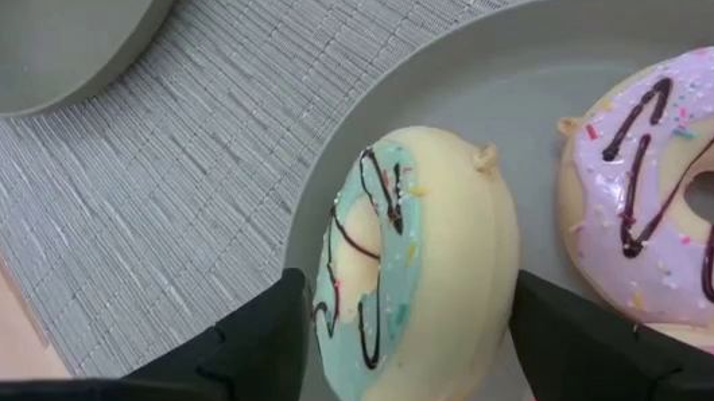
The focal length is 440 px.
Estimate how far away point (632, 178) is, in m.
0.115
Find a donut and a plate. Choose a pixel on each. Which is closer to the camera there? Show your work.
Donut: pixel (418, 264), depth ≈ 8.7 cm
Plate: pixel (520, 69), depth ≈ 15.8 cm
Depths: 8.7 < 15.8
Closer: donut
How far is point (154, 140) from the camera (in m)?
0.222
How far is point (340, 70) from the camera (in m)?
0.191
